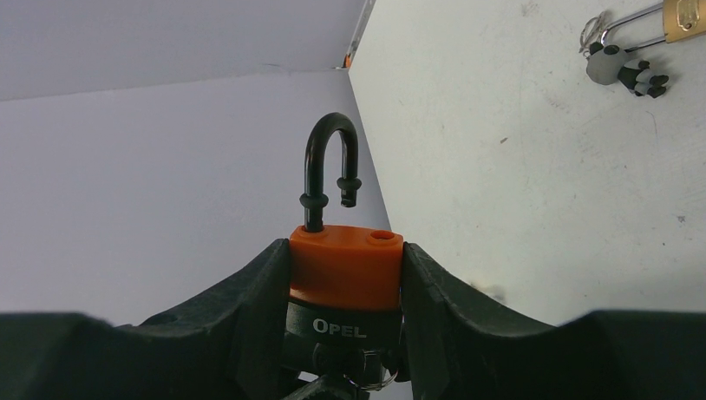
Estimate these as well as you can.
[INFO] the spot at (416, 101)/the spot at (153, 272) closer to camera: The spot at (416, 101)
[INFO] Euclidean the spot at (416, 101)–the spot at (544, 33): 10.1 inches
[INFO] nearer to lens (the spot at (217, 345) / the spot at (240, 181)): The spot at (217, 345)
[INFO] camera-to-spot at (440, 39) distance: 19.5 inches
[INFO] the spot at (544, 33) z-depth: 13.3 inches
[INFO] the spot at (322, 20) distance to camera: 29.3 inches
